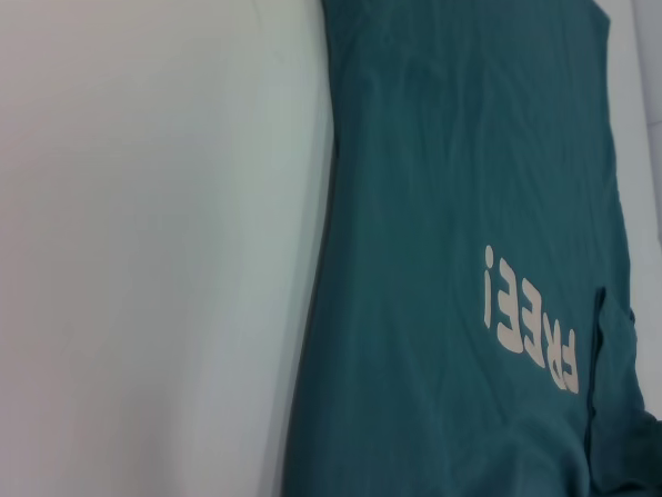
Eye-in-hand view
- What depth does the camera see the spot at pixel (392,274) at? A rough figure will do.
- 0.28 metres
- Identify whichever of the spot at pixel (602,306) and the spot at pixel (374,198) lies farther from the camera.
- The spot at pixel (602,306)
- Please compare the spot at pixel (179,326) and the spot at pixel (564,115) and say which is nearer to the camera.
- The spot at pixel (179,326)
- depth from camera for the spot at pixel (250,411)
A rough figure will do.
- 0.21 metres
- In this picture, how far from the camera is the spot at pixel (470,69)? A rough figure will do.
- 0.41 metres
